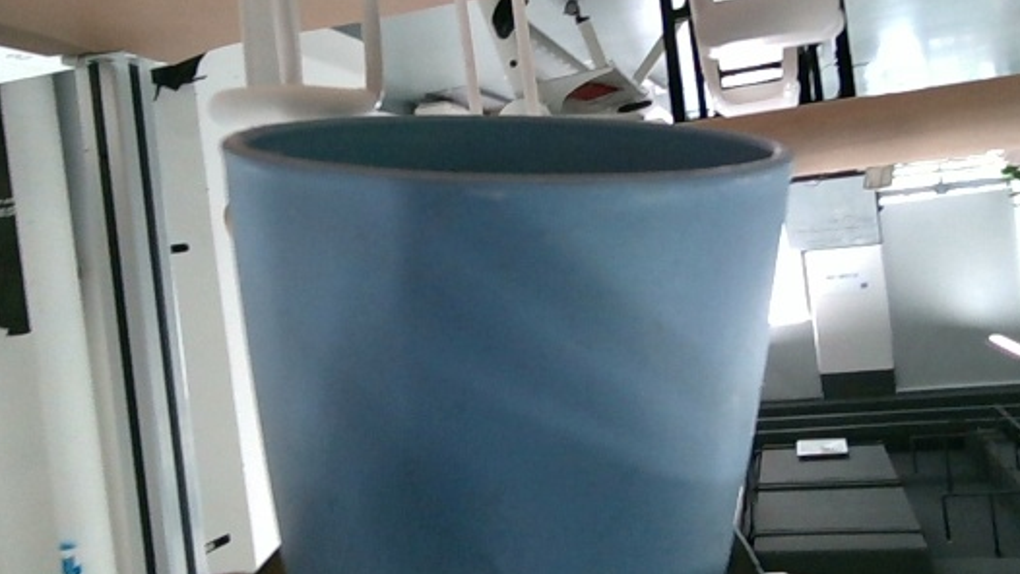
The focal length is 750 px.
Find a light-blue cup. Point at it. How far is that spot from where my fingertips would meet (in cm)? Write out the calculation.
Where the fingertips would meet: at (525, 517), depth ≈ 16.4 cm
Light-blue cup: at (509, 313), depth ≈ 8.0 cm
Forward = object depth - fingertip depth = 8.0 - 16.4 = -8.4 cm
Right of the fingertips ≈ 0.4 cm
Down from the fingertips ≈ -5.4 cm
Straight-line distance = √(forward² + right² + down²) = √((-8.4)² + 0.4² + (-5.4)²) = 10.0 cm
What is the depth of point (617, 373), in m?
0.085
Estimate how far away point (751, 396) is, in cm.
10.3
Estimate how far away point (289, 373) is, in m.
0.090
